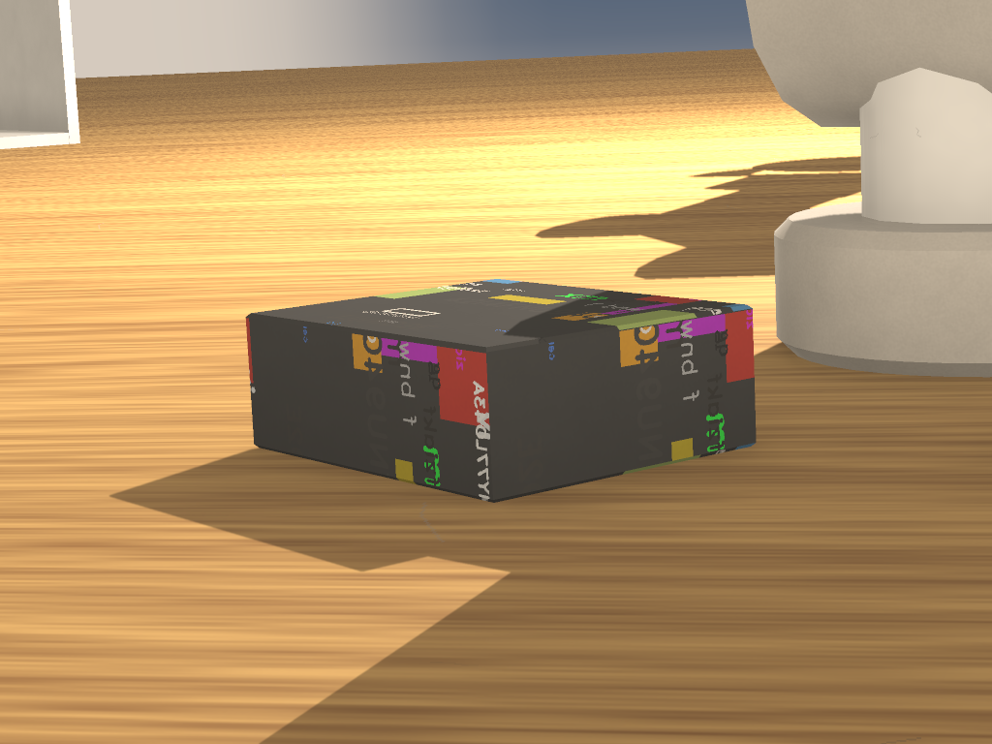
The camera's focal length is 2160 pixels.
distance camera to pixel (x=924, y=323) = 517 millimeters
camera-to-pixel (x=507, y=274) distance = 773 millimeters
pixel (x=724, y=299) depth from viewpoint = 678 millimeters
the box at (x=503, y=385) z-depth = 405 millimeters
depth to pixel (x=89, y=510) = 418 millimeters
